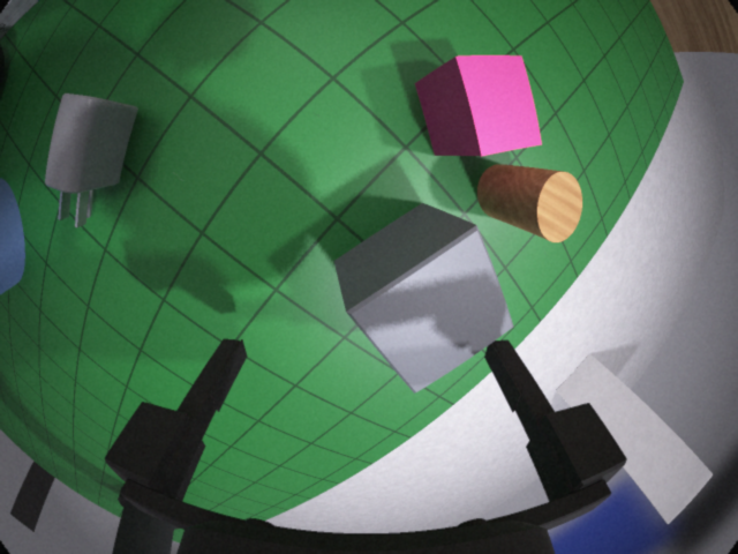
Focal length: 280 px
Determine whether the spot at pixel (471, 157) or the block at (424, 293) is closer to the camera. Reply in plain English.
Between the spot at pixel (471, 157) and the block at (424, 293), the one that comes first in depth is the block at (424, 293).
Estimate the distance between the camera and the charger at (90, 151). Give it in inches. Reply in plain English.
The camera is separated from the charger at (90, 151) by 2.3 inches.
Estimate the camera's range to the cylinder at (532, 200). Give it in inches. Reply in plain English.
From the lens, the cylinder at (532, 200) is about 3.5 inches away.
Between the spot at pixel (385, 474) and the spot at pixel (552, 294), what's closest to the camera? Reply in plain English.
Between the spot at pixel (385, 474) and the spot at pixel (552, 294), the one more in the foreground is the spot at pixel (552, 294).
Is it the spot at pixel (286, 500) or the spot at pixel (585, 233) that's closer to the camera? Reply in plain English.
Between the spot at pixel (286, 500) and the spot at pixel (585, 233), the one that comes first in depth is the spot at pixel (585, 233).
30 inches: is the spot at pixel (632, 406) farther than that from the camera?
Yep
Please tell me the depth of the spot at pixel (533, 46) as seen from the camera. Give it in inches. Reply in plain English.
From where the picture was taken, the spot at pixel (533, 46) is about 3.9 inches away.
